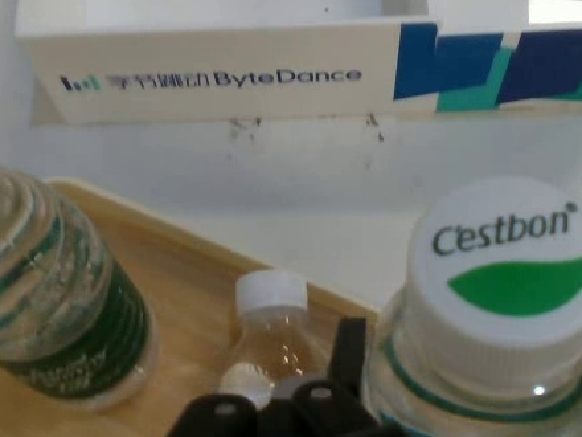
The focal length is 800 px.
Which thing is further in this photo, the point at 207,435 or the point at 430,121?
the point at 430,121

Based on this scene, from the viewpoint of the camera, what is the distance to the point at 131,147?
0.44m

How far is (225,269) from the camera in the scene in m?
0.40

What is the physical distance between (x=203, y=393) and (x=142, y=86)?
0.518 ft

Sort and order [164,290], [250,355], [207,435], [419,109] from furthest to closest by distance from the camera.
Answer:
[419,109]
[164,290]
[250,355]
[207,435]

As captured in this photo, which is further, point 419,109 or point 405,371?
point 419,109

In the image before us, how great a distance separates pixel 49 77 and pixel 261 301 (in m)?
0.16

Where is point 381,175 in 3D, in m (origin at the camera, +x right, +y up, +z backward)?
(0.048, 0.023, -0.422)

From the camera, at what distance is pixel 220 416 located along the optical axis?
0.13 metres

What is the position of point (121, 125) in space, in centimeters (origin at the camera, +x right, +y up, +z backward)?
(-9.3, 5.1, -44.5)

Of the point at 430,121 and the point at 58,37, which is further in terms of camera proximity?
the point at 430,121

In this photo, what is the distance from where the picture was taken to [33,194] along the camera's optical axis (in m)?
0.26

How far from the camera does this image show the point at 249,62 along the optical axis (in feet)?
1.29

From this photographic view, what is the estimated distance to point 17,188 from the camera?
252 millimetres

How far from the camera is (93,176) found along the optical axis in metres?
0.43

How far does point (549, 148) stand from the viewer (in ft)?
1.38

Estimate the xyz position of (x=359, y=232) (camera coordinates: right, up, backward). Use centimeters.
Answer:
(3.5, -0.7, -41.0)

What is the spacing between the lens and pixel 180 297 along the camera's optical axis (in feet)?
1.31

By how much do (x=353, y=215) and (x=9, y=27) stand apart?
234 mm

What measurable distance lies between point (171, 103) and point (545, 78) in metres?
0.19

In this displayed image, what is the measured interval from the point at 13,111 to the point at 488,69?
0.26 meters

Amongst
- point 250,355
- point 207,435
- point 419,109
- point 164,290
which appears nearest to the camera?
point 207,435

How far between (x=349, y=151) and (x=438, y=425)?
0.30 meters
